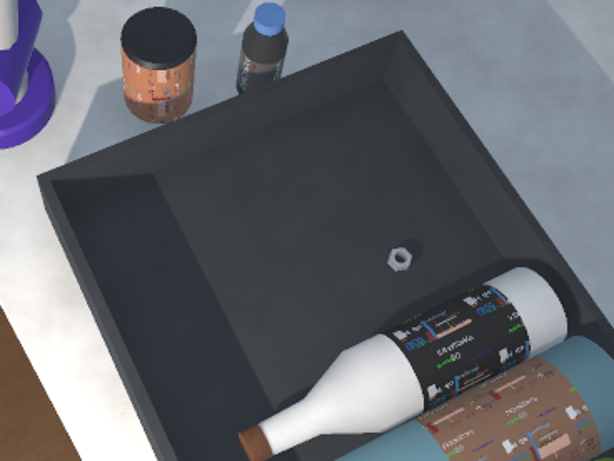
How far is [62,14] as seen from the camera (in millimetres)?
959

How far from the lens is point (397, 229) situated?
0.912m

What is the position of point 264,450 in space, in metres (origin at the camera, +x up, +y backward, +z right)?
(-0.182, -0.755, -0.037)

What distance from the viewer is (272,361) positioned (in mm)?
837

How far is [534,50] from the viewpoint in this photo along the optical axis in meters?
1.030

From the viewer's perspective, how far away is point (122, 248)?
2.814 ft

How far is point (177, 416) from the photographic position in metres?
0.803

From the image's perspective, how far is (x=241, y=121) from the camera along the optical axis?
89.3 centimetres

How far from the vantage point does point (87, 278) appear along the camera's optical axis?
0.766 m

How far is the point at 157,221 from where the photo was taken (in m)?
0.875
